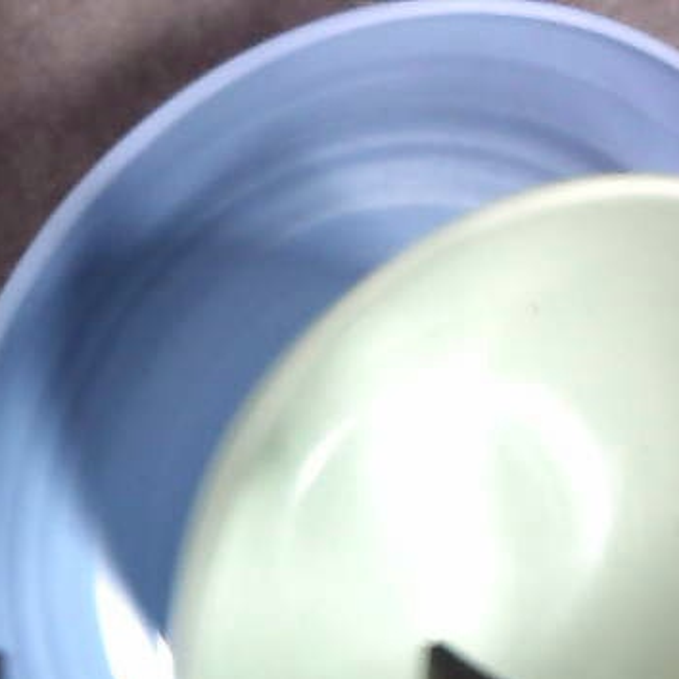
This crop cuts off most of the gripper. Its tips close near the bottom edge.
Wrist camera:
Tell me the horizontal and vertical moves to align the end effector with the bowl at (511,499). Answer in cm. 6.0 cm right, 0.0 cm up
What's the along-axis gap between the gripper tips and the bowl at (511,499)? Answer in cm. 6.2 cm
